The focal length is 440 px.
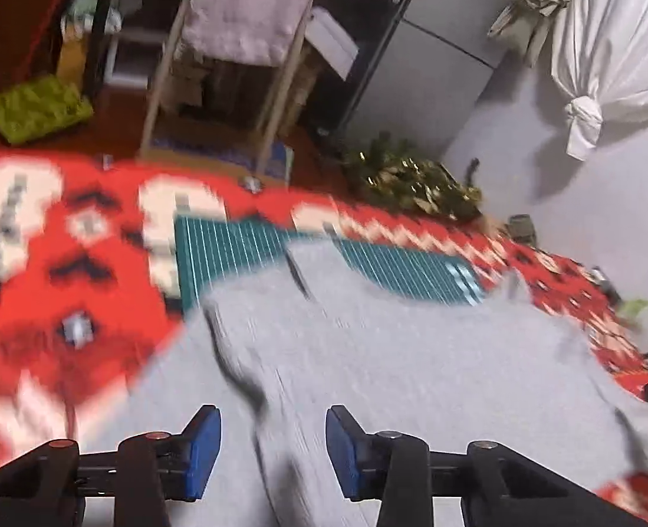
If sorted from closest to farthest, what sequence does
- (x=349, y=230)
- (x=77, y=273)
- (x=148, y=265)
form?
(x=77, y=273)
(x=148, y=265)
(x=349, y=230)

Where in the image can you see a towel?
(252, 21)

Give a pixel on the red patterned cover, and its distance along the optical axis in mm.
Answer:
[28, 281], 217 mm

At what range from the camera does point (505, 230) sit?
144.1 centimetres

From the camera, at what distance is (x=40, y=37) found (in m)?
1.12

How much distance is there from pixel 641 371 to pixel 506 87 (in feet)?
5.06

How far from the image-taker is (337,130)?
65.92 inches

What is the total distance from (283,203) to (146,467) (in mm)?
328

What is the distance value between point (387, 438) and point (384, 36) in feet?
5.32

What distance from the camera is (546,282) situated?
0.53 metres

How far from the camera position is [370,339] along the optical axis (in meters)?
0.29

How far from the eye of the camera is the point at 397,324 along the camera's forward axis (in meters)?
0.31

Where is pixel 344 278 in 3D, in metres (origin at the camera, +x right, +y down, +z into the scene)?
(0.015, 0.010, 0.315)

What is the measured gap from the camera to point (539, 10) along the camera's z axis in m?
1.25

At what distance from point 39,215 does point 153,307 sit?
0.11m

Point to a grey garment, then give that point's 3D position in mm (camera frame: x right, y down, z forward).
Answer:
[423,363], at (70, 68, 295)

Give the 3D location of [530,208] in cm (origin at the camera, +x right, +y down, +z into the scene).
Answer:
(82.3, -23.3, 160.1)

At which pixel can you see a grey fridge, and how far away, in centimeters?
(441, 21), 143.0 centimeters

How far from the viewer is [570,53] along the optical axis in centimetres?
130.4

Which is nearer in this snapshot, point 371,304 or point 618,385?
point 371,304

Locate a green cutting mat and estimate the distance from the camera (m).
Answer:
(394, 263), 0.393 m

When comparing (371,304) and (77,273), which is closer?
(77,273)
